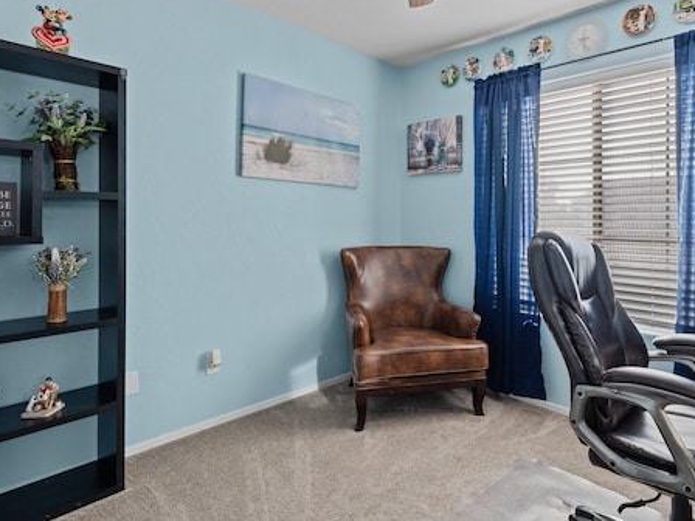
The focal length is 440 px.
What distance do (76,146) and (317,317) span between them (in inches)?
69.9

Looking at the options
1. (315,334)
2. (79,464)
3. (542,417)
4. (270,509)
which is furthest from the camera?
(315,334)

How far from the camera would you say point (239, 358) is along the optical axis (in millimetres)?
2780

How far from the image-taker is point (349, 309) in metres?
2.95

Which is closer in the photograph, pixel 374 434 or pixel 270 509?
pixel 270 509

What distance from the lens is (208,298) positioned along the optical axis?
8.59 feet

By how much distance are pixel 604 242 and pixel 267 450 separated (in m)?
2.27

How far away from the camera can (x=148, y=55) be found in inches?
89.9

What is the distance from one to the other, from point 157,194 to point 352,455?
1.68m

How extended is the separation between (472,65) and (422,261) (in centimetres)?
147

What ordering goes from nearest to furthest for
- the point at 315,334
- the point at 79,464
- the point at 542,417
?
the point at 79,464, the point at 542,417, the point at 315,334

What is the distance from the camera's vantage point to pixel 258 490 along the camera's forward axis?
2.03 meters

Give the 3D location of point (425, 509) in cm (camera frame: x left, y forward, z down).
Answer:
(-33, 185, 101)

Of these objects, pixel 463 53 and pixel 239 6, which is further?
pixel 463 53

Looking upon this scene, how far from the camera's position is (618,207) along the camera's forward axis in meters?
2.51

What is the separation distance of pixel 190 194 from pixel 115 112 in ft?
1.97

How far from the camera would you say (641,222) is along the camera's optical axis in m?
2.42

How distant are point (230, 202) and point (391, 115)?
1625 mm

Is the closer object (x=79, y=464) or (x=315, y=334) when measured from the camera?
(x=79, y=464)

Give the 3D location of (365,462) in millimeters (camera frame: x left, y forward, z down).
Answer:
(-98, 2220, 984)

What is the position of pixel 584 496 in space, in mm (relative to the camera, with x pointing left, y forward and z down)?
(-1019, 1881, 1008)

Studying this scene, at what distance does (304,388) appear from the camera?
3.13m

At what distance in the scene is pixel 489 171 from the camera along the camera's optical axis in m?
2.96
